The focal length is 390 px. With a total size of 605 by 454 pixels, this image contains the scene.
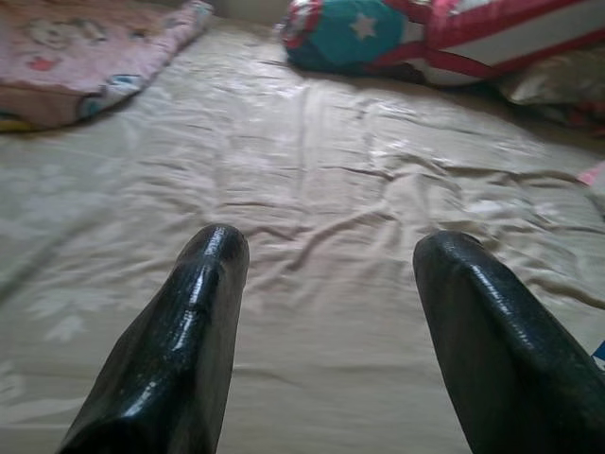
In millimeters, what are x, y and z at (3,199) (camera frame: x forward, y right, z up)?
(476, -376, 34)

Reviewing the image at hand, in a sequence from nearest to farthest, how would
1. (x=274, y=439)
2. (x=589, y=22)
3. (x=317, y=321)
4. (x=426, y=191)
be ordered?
(x=274, y=439), (x=317, y=321), (x=426, y=191), (x=589, y=22)

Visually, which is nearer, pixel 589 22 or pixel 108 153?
pixel 108 153

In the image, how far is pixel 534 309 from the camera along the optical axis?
63 mm

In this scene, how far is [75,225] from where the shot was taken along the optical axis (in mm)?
463

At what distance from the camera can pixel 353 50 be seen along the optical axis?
3.374ft

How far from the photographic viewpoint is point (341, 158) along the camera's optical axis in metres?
0.716

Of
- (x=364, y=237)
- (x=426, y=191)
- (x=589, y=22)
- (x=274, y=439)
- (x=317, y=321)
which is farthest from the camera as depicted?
(x=589, y=22)

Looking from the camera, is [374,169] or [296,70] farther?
[296,70]

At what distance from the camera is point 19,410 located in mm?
301

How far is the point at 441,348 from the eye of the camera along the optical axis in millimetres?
86

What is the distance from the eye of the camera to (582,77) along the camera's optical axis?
35.57 inches

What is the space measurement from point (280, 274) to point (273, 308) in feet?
0.170

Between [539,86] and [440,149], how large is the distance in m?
0.347

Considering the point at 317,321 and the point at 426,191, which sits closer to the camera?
the point at 317,321

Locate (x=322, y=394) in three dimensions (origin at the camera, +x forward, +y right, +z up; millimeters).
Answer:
(350, 20, -157)

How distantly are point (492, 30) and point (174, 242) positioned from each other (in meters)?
0.933

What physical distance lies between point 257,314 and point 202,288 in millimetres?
351

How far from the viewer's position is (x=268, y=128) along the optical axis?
0.765m

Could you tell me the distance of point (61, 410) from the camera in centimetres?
30.6

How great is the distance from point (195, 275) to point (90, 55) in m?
0.975

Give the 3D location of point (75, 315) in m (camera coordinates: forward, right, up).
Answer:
(0.372, -0.223, -0.088)

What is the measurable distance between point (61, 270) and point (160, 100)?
1.582ft
